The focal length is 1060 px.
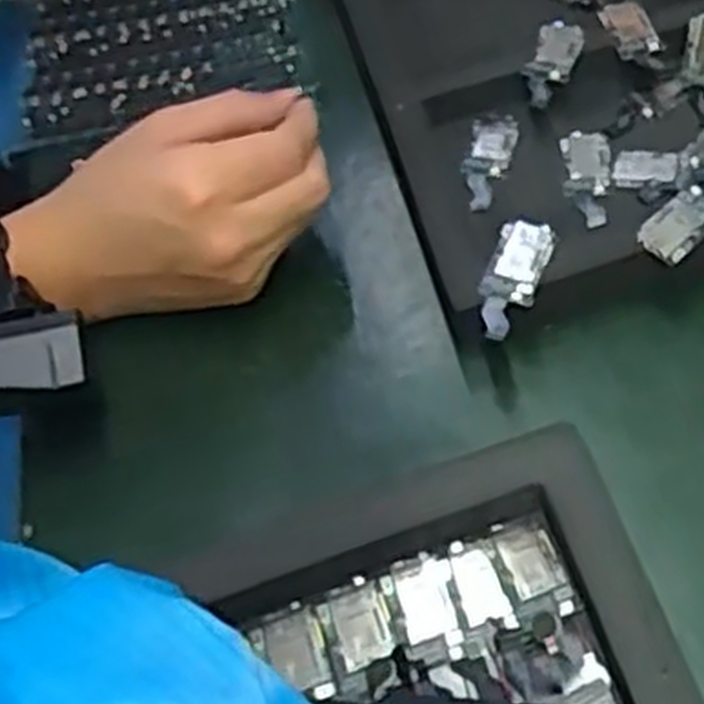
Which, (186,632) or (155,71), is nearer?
(186,632)

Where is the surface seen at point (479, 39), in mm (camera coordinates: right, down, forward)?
(65, -159, 523)

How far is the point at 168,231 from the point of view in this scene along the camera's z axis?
1.372ft

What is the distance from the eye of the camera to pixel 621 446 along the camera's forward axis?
1.316 feet

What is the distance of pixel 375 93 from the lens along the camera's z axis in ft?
1.685

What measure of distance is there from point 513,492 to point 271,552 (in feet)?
0.294

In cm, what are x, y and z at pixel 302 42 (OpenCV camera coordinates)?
(-2.8, -17.0, 57.4)

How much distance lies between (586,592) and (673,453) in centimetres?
6.3

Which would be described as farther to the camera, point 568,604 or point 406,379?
point 406,379

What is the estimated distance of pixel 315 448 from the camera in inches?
17.07

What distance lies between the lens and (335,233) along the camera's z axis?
49.8 cm

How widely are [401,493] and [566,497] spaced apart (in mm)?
60

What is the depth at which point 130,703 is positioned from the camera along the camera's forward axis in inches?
10.77

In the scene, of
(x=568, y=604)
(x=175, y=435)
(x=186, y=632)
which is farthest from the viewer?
(x=175, y=435)

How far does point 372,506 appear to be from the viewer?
1.331 ft

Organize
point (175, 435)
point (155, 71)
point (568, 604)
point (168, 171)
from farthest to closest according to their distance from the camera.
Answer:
point (155, 71) > point (175, 435) > point (168, 171) > point (568, 604)

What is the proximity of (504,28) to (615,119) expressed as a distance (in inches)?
3.13

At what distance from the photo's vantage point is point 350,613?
390 millimetres

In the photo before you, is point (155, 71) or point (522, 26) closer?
point (522, 26)

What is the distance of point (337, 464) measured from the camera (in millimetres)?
423

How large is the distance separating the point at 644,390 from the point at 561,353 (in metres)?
0.035

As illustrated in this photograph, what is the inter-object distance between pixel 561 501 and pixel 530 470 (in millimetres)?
16

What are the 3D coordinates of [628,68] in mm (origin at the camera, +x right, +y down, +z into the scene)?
(136, -138, 496)
